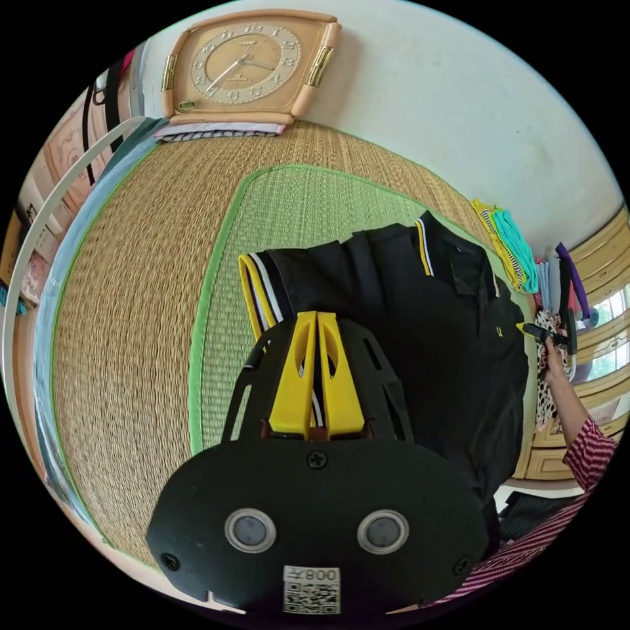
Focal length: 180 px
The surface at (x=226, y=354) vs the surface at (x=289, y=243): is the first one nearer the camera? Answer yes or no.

Yes.

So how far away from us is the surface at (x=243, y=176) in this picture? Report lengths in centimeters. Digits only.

27.1

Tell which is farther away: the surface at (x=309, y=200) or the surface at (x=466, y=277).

surface at (x=466, y=277)

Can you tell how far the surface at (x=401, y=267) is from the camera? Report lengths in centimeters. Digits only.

29.3

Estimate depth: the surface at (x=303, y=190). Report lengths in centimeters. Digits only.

29.6

